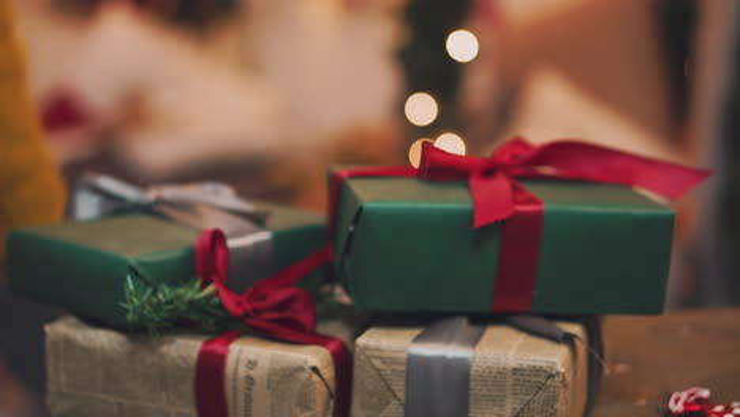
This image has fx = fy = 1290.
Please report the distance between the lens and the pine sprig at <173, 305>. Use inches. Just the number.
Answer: 32
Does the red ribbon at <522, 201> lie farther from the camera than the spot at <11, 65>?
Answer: nope
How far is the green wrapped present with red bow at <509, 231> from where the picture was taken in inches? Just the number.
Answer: 32
